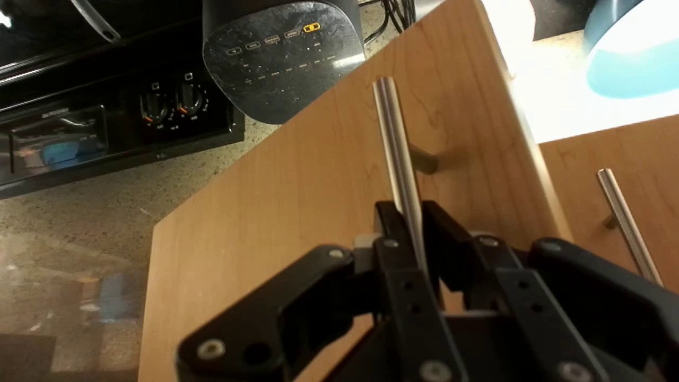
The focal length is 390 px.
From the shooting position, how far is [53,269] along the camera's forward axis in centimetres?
90.3

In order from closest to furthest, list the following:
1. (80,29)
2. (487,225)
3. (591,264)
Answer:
(591,264), (487,225), (80,29)

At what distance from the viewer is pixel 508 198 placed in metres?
0.17

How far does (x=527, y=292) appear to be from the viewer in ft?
0.31

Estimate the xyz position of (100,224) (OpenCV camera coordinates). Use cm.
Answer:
(-54.4, 7.4, 88.0)

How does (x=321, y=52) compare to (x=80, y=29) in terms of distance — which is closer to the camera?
(x=321, y=52)

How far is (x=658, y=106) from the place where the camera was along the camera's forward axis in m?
0.63

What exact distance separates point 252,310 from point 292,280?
0.01 m

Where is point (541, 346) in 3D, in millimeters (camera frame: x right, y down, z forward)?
(38, 30, 75)

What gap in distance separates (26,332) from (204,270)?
893 mm

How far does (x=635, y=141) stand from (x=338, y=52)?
0.44 m

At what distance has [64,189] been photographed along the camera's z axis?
908mm

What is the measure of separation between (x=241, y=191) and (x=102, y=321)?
76.8 centimetres

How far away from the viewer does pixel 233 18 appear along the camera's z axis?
571 mm

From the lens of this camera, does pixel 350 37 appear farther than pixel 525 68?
No

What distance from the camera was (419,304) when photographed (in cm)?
9.1

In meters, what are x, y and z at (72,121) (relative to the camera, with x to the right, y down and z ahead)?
(-0.563, -0.148, 0.815)

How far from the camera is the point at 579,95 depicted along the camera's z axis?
26.45 inches

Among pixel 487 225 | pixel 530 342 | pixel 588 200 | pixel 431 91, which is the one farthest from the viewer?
pixel 588 200

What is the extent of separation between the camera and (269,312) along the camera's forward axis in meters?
0.10

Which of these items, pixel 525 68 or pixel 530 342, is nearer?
pixel 530 342

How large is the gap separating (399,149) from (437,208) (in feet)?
0.10

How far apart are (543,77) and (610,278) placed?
2.271ft
